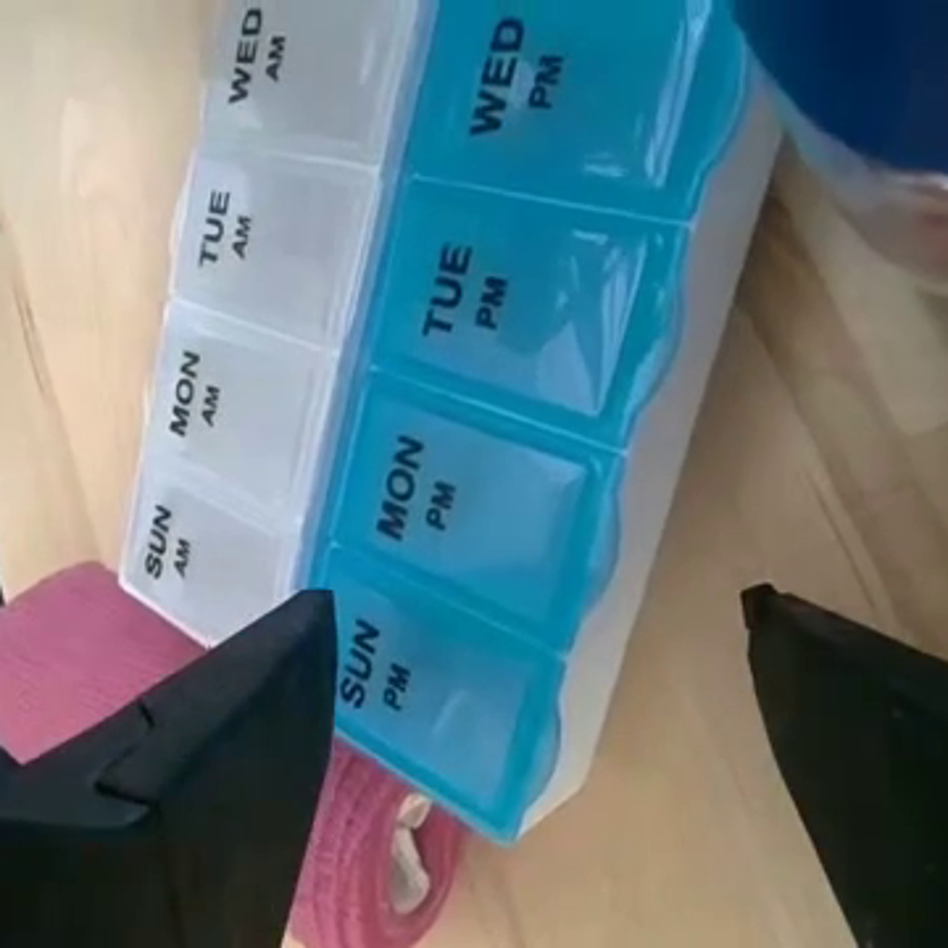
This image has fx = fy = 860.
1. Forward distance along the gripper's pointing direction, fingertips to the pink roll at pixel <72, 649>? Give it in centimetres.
5.1 centimetres
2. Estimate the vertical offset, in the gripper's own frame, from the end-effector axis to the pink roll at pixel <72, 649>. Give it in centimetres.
3.5 centimetres down
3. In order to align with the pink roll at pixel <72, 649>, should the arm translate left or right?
left
